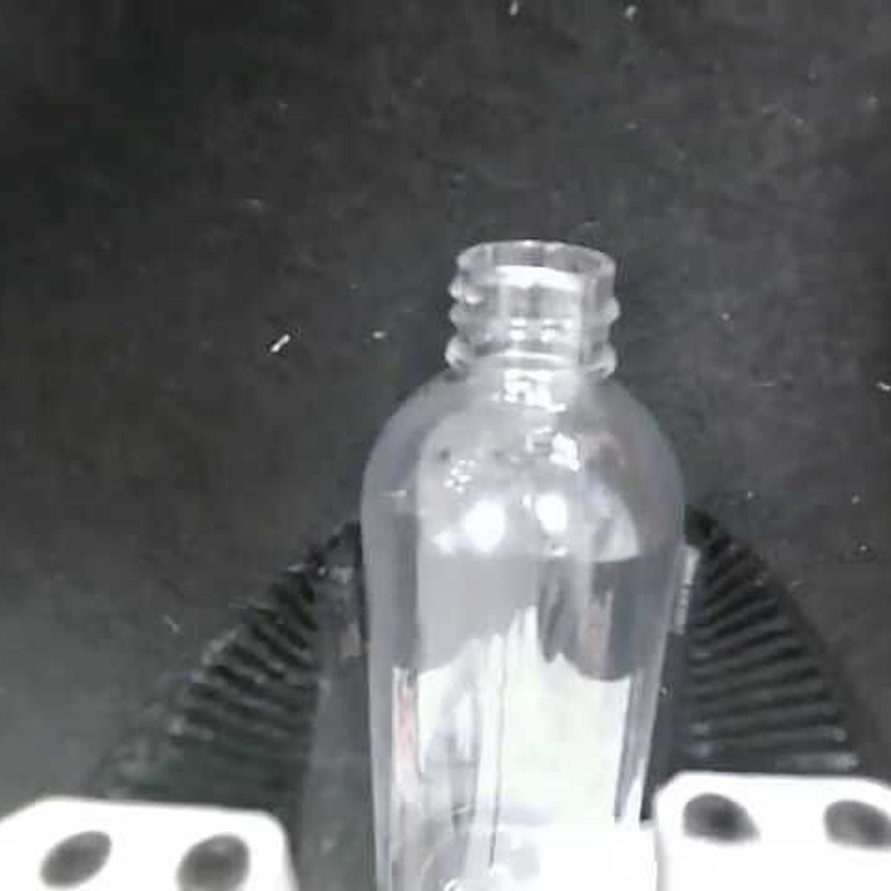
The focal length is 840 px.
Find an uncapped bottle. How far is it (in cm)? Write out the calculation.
Position in the image: (524, 539)
Edge pixels: (363, 568), (694, 562)
Size in the image = sqrt((694 - 363)^2 + (568 - 562)^2) = 331 px
Physical size ≈ 4.6 cm
Depth = focal length * physical size / size in the image = 840 * 4.6 / 331 = 11.7 cm
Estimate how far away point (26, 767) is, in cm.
15.7
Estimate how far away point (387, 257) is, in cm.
11.6
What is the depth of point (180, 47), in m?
0.105
